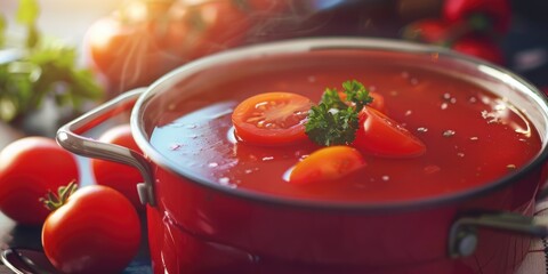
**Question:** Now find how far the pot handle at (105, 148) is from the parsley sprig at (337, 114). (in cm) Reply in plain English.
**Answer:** The pot handle at (105, 148) lies at a distance from the parsley sprig at (337, 114) of about 13.9 cm.

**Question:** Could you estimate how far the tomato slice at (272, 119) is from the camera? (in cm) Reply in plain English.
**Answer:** The distance between the lens and the tomato slice at (272, 119) is 73.7 cm.

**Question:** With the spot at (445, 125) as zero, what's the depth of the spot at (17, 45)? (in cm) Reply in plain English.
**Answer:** The spot at (17, 45) is more remote from the camera than the spot at (445, 125) by 27.8 cm.

